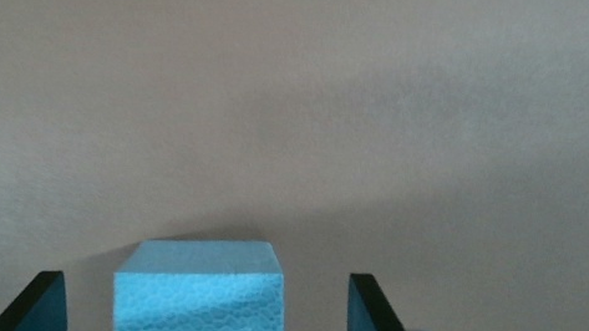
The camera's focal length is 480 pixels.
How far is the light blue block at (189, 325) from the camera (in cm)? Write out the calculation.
Real size: about 5.8 cm
Edges: (113, 325), (282, 327)
Size in the image = sqrt((282 - 113)^2 + (327 - 325)^2) = 169 px
Distance = focal length * real size / size in the image = 480 * 5.8 / 169 = 16.5 cm
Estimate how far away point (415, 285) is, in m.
0.229
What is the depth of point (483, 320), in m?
0.229
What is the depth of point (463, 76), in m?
0.236
